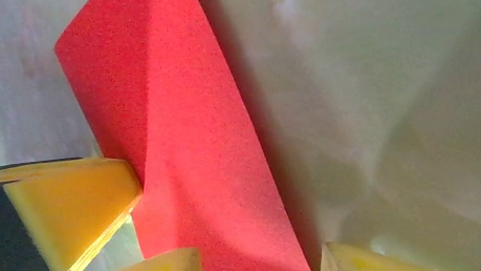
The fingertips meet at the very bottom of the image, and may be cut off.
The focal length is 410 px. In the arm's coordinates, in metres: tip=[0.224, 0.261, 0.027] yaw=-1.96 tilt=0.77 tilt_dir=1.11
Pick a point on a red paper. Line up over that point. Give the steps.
Red paper: at (139, 55)
Where the gripper would land: (301, 231)
Offset right in the image ≈ -0.057 m
Offset up in the image ≈ 0.037 m
Image right, in the arm's axes = (cos(yaw), sin(yaw)) = (cos(-1.96), sin(-1.96)) = (-0.379, -0.925)
Image up, in the arm's axes = (-sin(yaw), cos(yaw)) = (0.925, -0.379)
Move = offset right × image right + offset up × image up = -0.057 × (-0.379, -0.925) + 0.037 × (0.925, -0.379) = (0.056, 0.039) m
Target = tip + move = (0.224, 0.261) + (0.056, 0.039) = (0.280, 0.300) m
Length of the move = √(0.056² + 0.039²) = 0.068 m
Lined up to begin with (within 0.02 m)? 0.068 ≥ 0.02, so no
